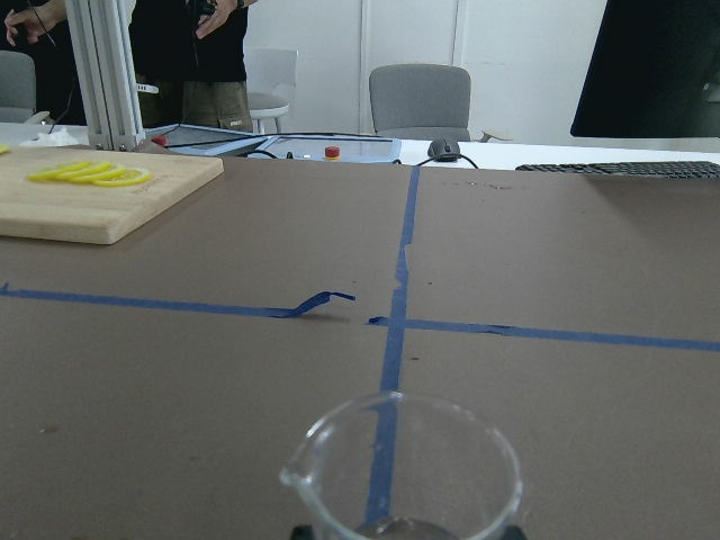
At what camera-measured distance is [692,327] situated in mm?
327

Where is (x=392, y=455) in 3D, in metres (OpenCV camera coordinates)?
(0.013, 0.081, 0.226)

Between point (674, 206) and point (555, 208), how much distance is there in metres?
0.132

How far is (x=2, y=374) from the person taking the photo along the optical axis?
27.0 centimetres

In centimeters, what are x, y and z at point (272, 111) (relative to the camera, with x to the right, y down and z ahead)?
(-36.6, -64.6, 214.8)

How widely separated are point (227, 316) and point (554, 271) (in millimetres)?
245

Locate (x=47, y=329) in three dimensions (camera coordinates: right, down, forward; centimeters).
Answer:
(-18.7, 3.6, 31.1)

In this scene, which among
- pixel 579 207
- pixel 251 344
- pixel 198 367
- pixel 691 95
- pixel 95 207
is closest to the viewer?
pixel 198 367

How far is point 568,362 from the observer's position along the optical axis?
290 mm

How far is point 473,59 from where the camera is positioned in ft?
7.789

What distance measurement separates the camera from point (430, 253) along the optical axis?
1.399 ft

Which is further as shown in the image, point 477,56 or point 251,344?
point 477,56

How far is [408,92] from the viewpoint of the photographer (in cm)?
208.5

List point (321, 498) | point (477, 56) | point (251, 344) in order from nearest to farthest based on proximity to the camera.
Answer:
point (321, 498)
point (251, 344)
point (477, 56)

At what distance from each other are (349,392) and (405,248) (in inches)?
7.62

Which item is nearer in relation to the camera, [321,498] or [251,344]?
[321,498]

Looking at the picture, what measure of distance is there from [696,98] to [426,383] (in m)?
0.668

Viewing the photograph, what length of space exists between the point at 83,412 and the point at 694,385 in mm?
309

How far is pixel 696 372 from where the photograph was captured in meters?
0.284

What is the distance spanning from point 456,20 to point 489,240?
216.3cm

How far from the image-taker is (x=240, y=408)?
25.1cm

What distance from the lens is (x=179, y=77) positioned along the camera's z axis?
5.064 feet

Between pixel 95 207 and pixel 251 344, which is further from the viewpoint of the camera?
pixel 95 207
